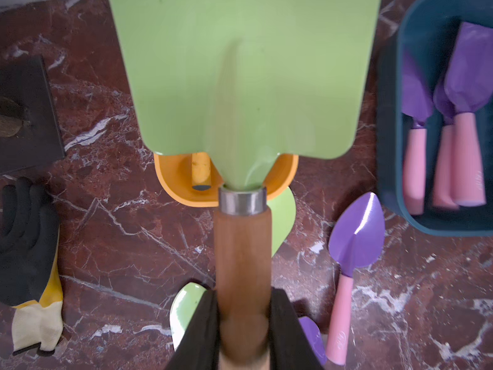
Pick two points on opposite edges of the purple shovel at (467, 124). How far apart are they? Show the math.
Physical span ~ 20.1 cm
Edges: (454, 201), (485, 27)
Span in pixels = sqrt((485 - 454)**2 + (201 - 27)**2) = 177 px
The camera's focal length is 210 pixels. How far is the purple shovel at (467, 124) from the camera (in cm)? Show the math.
Depth = focal length * physical span / span in pixels = 210 * 20.1 / 177 = 23.8 cm
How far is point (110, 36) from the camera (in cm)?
30.3
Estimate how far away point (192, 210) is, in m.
0.31
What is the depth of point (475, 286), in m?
0.29
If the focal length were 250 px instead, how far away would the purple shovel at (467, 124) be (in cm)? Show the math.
Depth = focal length * physical span / span in pixels = 250 * 20.1 / 177 = 28.4 cm
